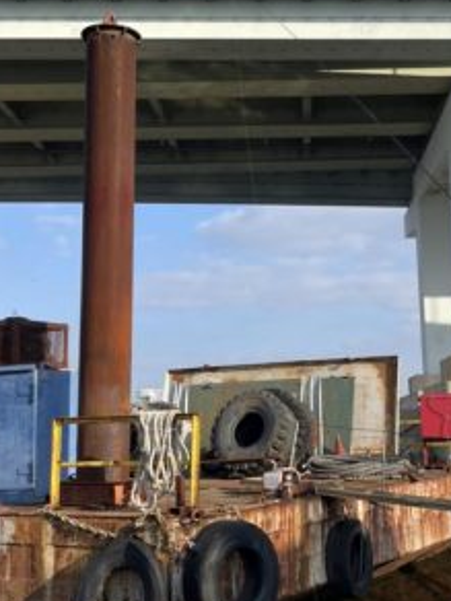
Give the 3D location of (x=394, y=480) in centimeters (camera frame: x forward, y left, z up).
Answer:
(1602, -303, -322)

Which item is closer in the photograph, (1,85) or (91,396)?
(91,396)

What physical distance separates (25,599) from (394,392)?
10466 mm

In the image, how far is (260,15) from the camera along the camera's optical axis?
1131 inches

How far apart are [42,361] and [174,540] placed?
314 inches

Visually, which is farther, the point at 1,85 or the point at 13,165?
the point at 13,165

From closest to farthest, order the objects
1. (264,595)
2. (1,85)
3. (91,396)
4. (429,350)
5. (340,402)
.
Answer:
(264,595)
(91,396)
(340,402)
(1,85)
(429,350)

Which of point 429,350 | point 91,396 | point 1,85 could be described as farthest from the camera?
point 429,350

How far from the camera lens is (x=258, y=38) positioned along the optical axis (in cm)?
2870

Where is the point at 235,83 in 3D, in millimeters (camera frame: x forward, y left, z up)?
(32499, -383, 7985)

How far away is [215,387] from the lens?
20170 mm

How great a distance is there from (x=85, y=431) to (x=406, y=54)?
21.8 m

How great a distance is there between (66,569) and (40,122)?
29964 millimetres

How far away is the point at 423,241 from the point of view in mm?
41977

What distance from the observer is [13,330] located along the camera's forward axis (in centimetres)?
1704

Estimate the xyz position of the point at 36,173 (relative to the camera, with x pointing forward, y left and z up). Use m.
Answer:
(44.46, 9.31, 6.28)

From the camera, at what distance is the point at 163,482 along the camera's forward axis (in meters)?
11.3

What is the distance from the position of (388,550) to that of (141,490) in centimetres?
647

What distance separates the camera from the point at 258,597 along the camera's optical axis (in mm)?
10313

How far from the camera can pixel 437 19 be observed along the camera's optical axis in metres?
28.7

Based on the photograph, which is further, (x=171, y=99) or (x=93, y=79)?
(x=171, y=99)

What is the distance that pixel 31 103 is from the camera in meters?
37.8

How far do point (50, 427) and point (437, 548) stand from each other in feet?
32.6
